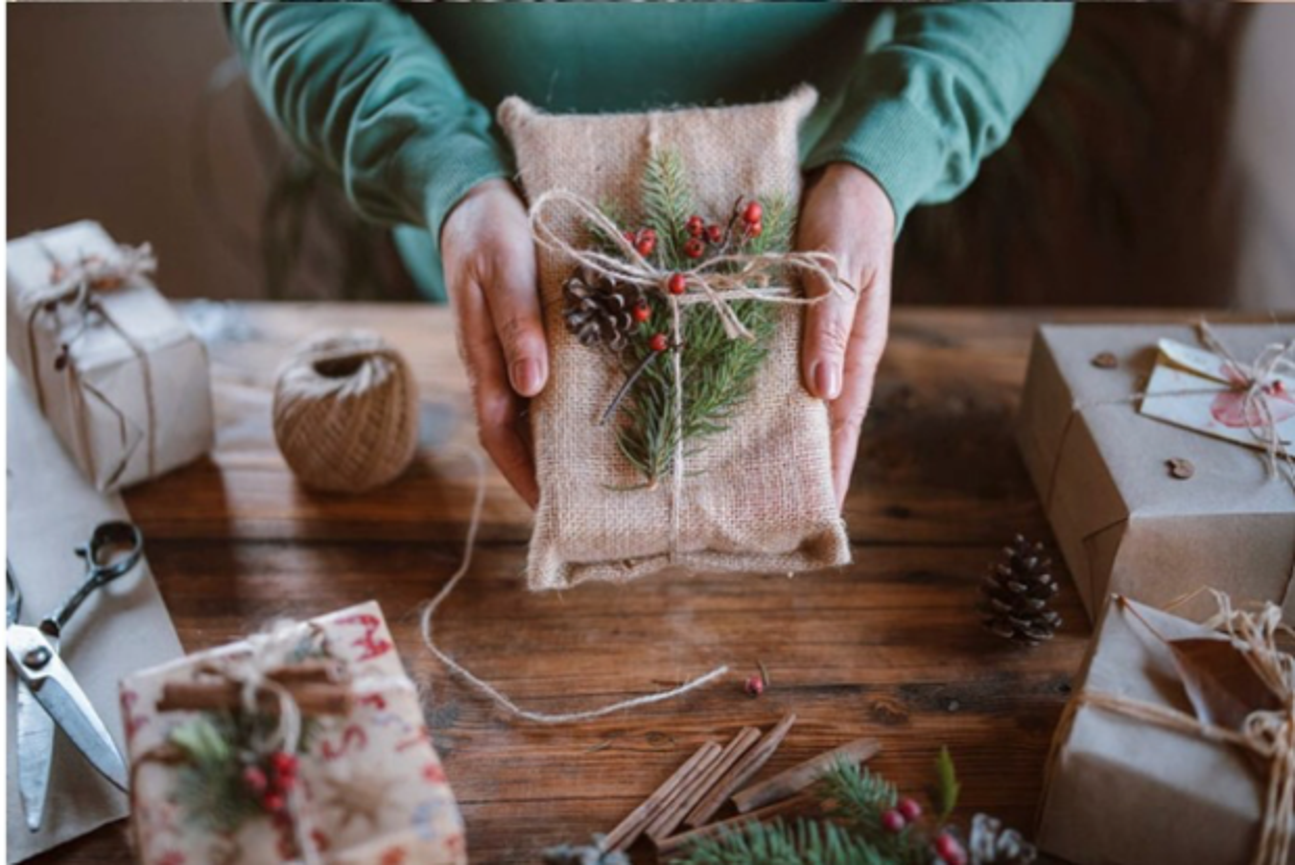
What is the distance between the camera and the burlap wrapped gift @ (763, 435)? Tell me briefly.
About 1050 mm.
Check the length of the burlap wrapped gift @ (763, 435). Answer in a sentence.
My estimate is 242 mm.
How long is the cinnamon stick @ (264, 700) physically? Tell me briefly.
Estimated 88 mm.
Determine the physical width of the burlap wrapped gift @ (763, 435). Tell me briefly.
roughly 142 mm
